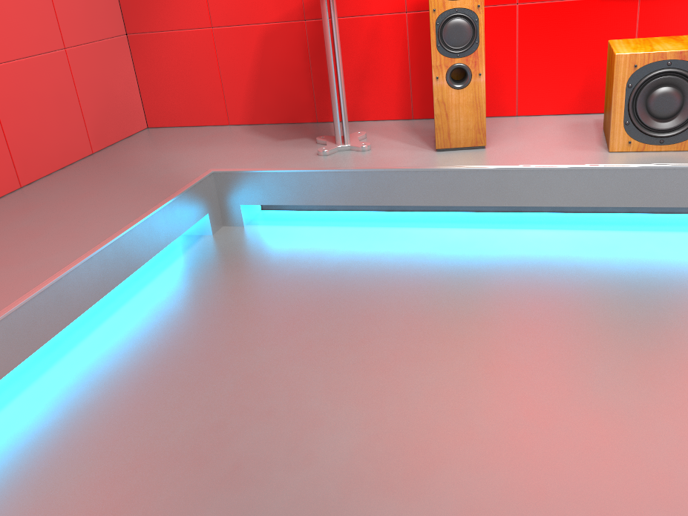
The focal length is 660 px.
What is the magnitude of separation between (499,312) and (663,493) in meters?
0.76

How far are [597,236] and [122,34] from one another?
257 centimetres

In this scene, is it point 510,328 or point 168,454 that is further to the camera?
point 510,328

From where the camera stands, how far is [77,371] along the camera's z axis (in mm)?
1916

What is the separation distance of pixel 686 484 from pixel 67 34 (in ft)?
9.90

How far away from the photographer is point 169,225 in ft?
8.08

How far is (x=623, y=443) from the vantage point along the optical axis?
4.65 feet

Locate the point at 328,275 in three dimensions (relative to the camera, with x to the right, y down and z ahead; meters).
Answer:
(-0.05, 0.06, 2.31)

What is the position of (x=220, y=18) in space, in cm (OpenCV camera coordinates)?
(-62, -120, 329)

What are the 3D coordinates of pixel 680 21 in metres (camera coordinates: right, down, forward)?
(1.41, -0.99, 2.73)

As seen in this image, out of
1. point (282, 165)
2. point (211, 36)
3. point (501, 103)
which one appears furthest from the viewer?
point (211, 36)

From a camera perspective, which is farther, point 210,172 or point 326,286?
point 210,172

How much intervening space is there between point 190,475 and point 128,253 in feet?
3.24

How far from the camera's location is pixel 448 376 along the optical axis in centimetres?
170

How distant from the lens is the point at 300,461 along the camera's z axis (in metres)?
1.47

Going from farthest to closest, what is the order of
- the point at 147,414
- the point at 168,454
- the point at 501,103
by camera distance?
the point at 501,103 > the point at 147,414 > the point at 168,454

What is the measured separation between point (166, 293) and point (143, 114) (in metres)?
1.68

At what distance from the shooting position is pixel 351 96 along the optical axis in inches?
129

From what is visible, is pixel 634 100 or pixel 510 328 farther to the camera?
pixel 634 100

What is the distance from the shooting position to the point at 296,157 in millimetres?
2819

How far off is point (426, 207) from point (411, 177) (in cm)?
28

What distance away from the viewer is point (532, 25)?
2898 mm

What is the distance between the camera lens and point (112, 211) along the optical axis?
2.41 metres
